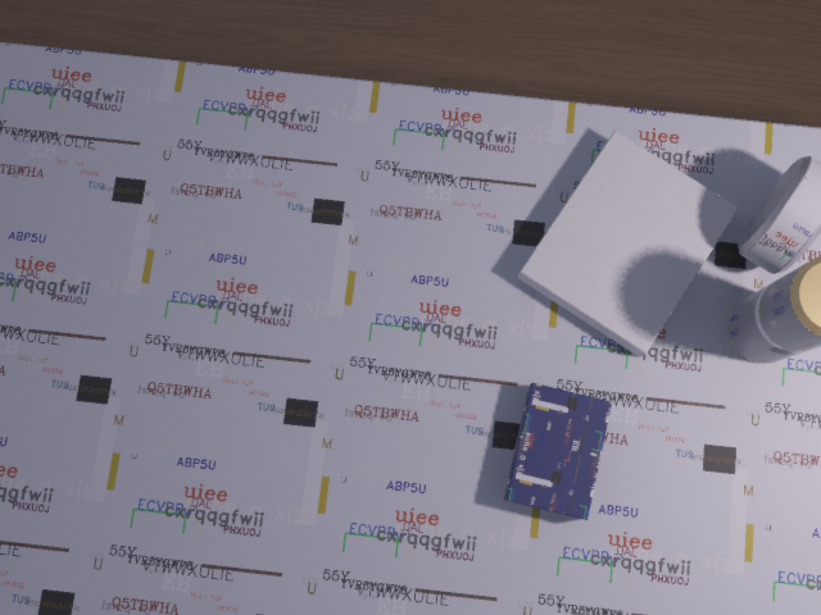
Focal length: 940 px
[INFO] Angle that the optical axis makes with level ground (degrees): 80
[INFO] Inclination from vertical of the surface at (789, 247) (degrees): 39
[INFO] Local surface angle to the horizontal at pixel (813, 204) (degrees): 4
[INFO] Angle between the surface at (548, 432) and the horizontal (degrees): 0
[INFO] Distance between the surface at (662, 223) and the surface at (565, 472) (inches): 8
